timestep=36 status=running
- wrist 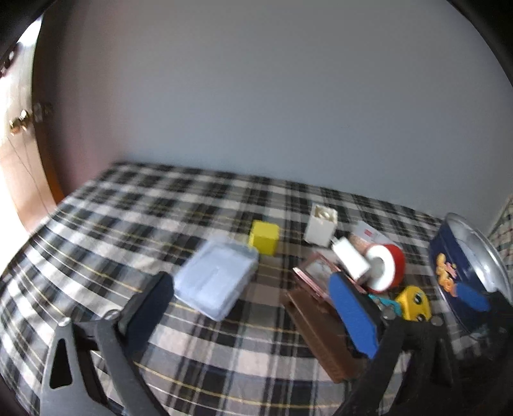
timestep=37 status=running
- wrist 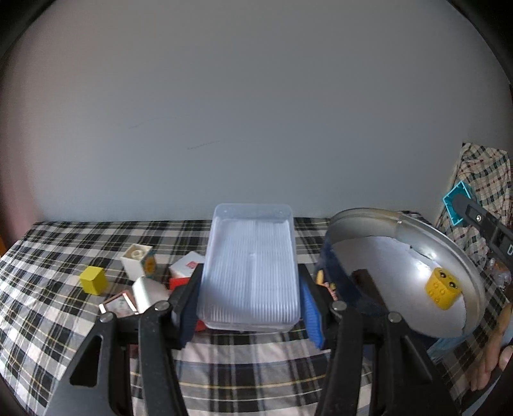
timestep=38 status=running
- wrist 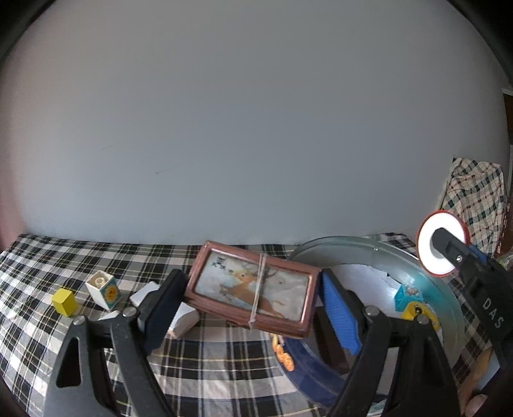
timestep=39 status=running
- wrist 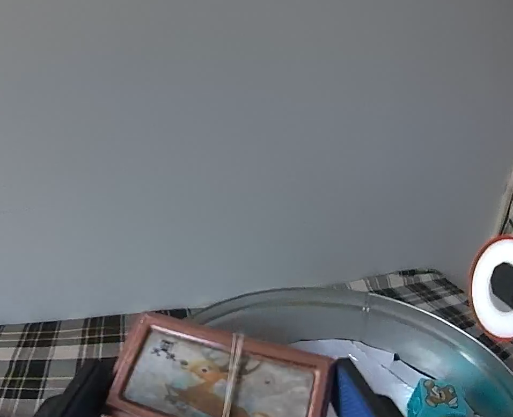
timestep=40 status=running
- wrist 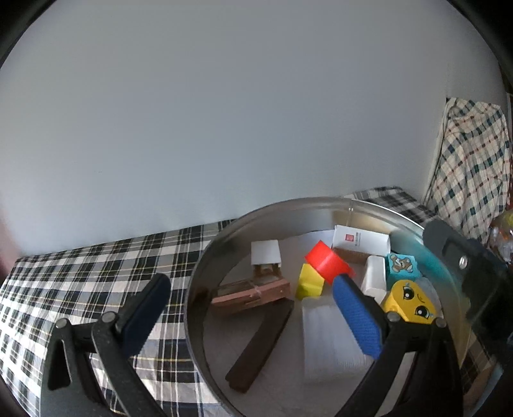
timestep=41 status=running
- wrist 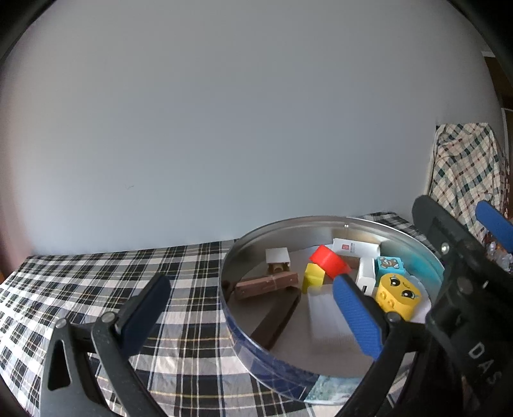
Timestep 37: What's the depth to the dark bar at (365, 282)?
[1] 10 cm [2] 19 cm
2
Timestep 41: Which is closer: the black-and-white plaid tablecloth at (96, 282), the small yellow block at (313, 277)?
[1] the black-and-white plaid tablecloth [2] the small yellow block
2
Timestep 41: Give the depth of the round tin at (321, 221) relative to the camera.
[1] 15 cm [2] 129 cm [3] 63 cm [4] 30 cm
4
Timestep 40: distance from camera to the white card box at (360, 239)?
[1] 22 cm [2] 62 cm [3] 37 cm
1
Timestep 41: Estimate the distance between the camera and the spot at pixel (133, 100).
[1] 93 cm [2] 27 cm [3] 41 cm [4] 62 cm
2
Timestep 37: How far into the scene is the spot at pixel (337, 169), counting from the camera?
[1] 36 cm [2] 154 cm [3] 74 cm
1
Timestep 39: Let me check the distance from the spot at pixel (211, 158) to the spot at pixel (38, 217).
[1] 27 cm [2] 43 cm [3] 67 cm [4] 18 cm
4
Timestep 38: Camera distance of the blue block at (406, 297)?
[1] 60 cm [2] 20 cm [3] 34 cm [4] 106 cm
2
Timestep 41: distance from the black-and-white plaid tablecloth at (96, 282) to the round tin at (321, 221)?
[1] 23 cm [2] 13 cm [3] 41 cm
3
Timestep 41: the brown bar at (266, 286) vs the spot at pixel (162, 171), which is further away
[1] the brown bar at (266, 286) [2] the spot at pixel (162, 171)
2
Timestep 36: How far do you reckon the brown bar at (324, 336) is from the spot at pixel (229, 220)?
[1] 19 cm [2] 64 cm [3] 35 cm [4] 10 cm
1
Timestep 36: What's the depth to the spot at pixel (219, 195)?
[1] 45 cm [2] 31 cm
2
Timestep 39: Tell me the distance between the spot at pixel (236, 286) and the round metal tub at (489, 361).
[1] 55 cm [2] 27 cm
2
